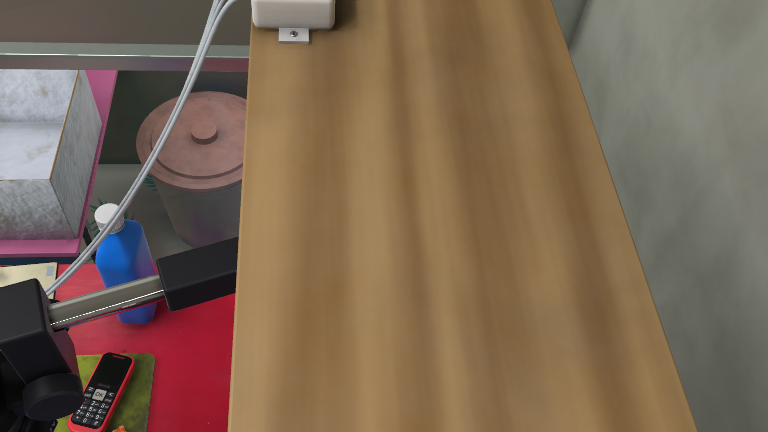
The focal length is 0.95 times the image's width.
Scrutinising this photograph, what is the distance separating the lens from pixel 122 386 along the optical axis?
0.91m

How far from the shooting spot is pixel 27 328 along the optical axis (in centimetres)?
53.0

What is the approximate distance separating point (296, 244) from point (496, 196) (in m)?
0.13

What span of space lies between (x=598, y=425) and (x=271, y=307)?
183mm

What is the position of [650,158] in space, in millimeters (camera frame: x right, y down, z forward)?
(512, -111, 1403)

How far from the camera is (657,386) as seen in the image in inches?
15.33

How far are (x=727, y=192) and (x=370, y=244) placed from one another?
2.970 ft

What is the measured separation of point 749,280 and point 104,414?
922 mm

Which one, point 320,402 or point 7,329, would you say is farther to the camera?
point 7,329

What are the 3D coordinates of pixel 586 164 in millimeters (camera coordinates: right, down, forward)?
(134, -34, 484)

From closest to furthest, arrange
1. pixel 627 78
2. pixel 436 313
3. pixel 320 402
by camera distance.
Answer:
pixel 320 402 < pixel 436 313 < pixel 627 78

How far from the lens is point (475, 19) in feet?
1.86

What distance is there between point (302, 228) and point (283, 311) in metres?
0.06

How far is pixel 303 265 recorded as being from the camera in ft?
1.37

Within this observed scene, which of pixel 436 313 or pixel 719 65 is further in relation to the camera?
pixel 719 65

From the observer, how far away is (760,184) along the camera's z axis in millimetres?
1065

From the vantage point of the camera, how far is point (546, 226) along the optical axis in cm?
44.9

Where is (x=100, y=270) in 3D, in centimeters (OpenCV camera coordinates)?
(-33.9, 6.5, 87.1)

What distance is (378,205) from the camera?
0.45 meters

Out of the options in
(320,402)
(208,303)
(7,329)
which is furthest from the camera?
(208,303)

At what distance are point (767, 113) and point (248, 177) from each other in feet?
2.88

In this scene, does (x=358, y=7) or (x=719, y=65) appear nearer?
(x=358, y=7)

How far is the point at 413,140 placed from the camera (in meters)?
0.48
